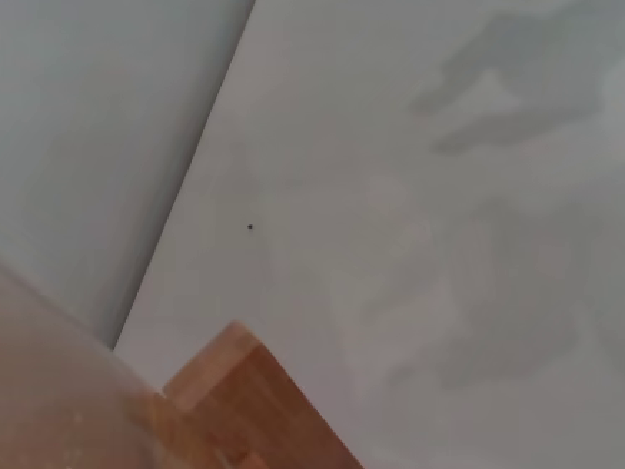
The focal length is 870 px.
Relative to the camera, the point at x=541, y=60 sits at a depth of 45 centimetres.
In this image, the depth of the point at x=236, y=196 is roughly 48 centimetres.
The camera sees the point at x=55, y=198 at a depth of 43 centimetres.
Seen from the camera, the wooden stand at x=272, y=435 lies at a depth of 28 centimetres.
The straight-line distance between the point at x=199, y=219 and the wooden stand at x=272, y=435 is 21 centimetres.
From where the picture was taken, the point at x=199, y=219 is about 48 centimetres away.
